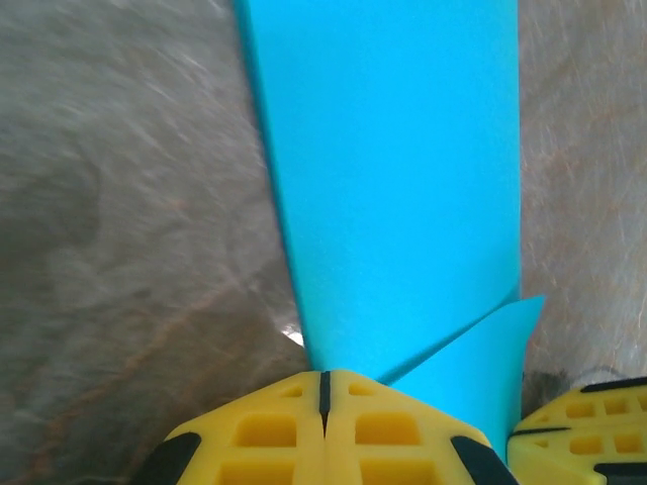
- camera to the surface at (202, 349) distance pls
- 7.6 centimeters.
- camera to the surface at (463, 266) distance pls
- 12.4 centimeters.
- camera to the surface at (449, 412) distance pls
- 12.9 centimeters.
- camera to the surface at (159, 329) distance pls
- 7.1 centimeters.
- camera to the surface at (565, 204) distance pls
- 17.3 centimeters.
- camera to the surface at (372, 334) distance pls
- 10.3 centimeters.
